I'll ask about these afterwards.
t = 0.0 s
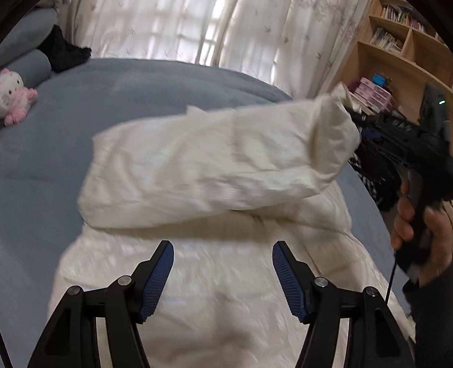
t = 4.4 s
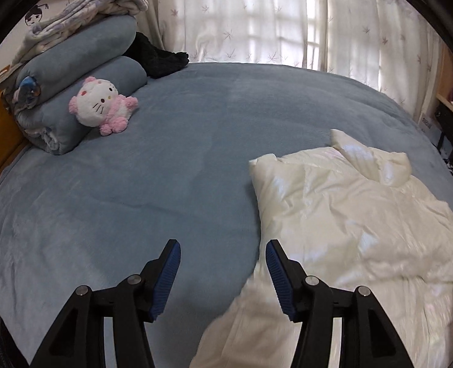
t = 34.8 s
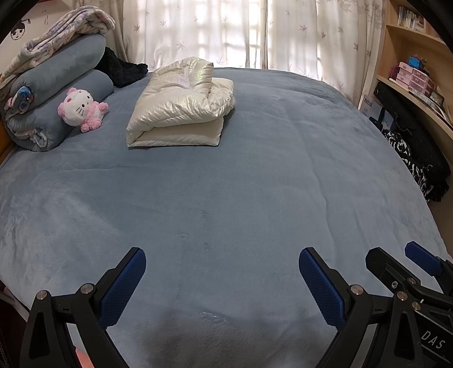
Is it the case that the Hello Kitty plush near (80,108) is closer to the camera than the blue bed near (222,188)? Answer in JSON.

{"answer": false}

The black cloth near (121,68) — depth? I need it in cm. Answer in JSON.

{"answer_cm": 92.4}

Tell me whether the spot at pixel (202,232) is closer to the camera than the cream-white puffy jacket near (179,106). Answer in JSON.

{"answer": true}

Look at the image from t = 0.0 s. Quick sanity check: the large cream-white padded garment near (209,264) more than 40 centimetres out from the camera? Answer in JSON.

{"answer": false}

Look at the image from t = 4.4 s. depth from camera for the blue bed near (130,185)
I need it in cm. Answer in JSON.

{"answer_cm": 34.3}

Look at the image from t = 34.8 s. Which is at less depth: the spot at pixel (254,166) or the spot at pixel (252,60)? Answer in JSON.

{"answer": "spot at pixel (254,166)"}

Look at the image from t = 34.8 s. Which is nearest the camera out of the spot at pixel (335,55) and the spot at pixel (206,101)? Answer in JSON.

{"answer": "spot at pixel (206,101)"}

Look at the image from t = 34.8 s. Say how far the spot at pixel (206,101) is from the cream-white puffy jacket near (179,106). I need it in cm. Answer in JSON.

{"answer_cm": 7.5}

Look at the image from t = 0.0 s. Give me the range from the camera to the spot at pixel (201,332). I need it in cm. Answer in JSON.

{"answer_cm": 14.2}

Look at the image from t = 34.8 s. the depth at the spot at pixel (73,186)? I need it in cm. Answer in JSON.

{"answer_cm": 39.4}

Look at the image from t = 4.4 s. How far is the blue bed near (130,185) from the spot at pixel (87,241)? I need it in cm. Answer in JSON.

{"answer_cm": 14.2}

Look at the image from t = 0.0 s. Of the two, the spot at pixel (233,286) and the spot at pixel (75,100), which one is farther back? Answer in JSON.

{"answer": "spot at pixel (75,100)"}

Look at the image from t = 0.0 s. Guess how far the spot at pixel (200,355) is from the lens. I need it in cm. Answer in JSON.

{"answer_cm": 12.2}

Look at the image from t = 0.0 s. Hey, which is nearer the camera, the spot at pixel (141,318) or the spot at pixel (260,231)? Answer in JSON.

{"answer": "spot at pixel (141,318)"}

